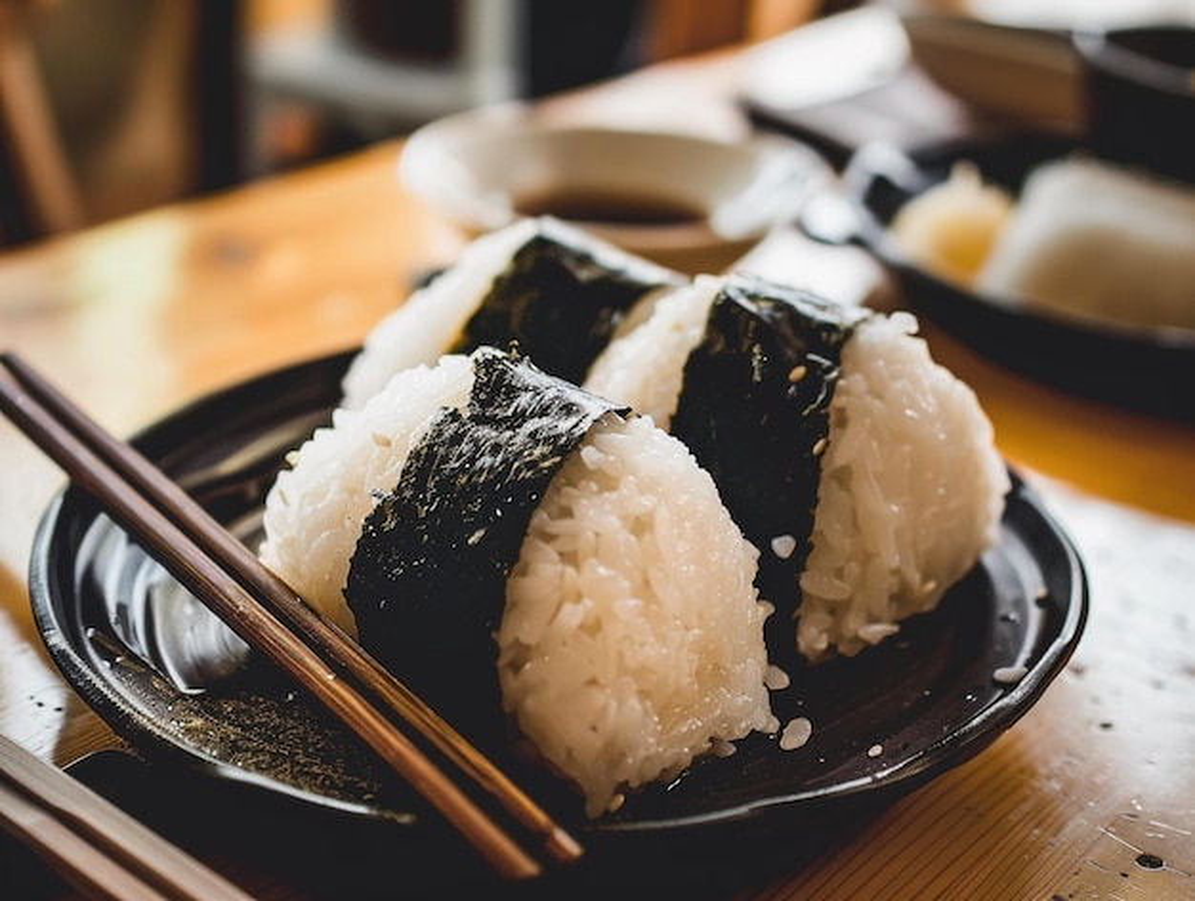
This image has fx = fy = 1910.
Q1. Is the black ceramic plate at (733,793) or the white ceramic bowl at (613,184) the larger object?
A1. the black ceramic plate

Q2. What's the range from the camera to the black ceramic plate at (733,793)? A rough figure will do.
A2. about 34 centimetres

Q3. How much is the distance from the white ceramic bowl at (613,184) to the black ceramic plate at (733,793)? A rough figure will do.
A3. about 31 centimetres

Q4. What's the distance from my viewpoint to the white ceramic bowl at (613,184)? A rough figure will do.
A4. about 62 centimetres

